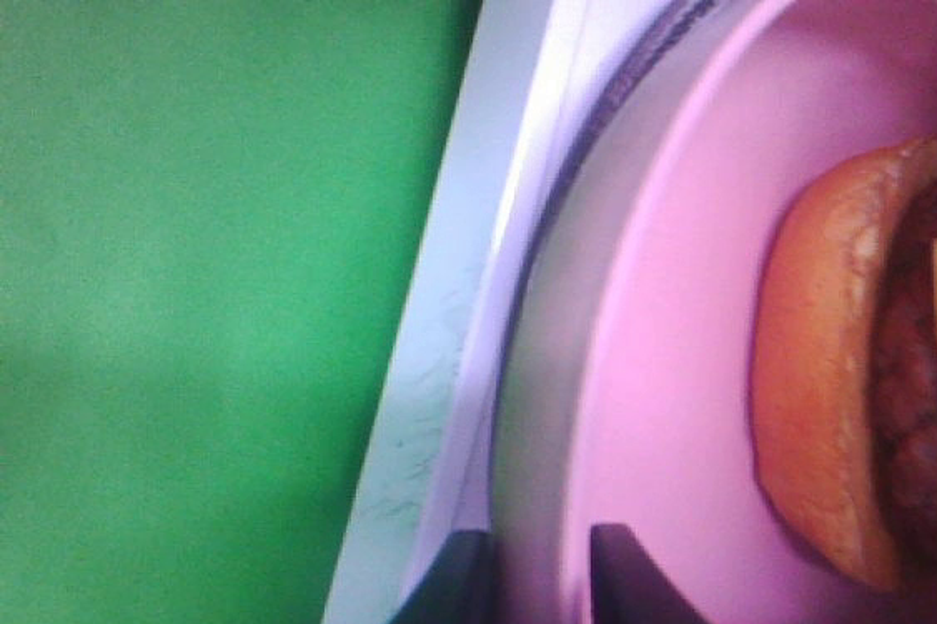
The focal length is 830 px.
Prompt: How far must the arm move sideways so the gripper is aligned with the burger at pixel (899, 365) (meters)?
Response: right by 0.075

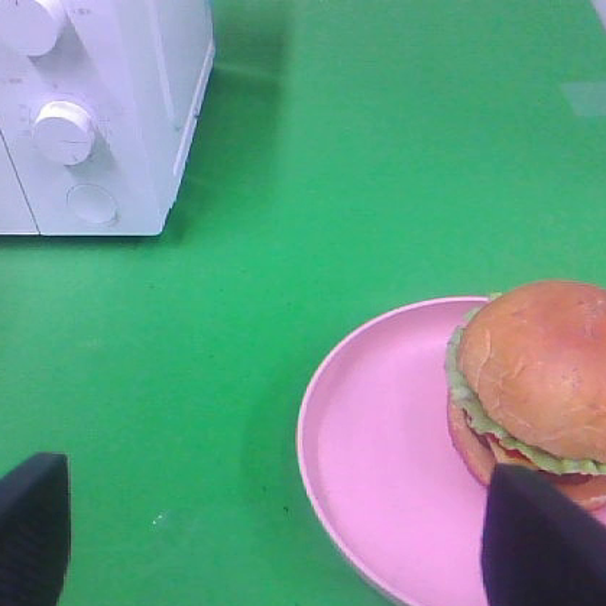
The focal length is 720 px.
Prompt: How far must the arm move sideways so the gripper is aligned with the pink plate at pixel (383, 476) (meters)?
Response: right by 0.059

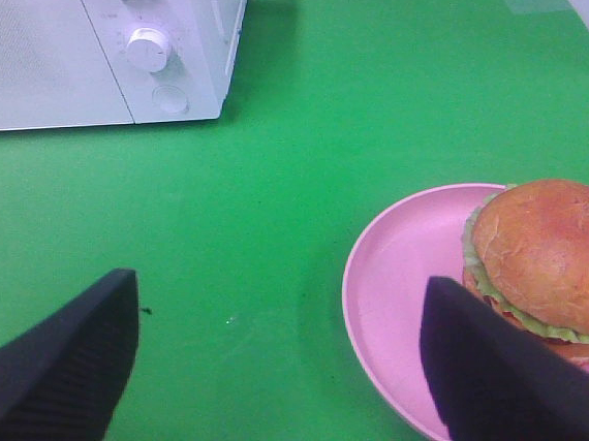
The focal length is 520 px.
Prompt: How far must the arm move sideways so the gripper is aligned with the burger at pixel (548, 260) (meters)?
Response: right by 0.149

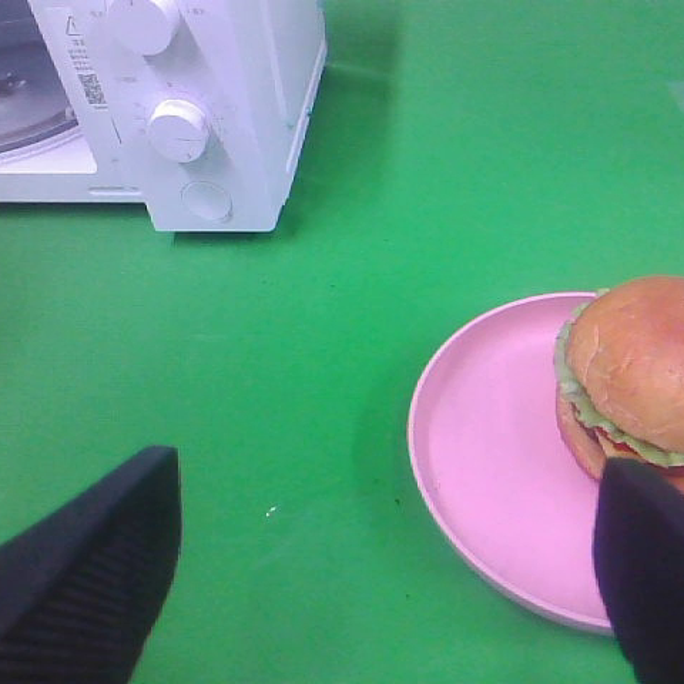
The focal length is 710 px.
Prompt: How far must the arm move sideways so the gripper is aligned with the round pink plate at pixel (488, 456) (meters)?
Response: right by 0.057

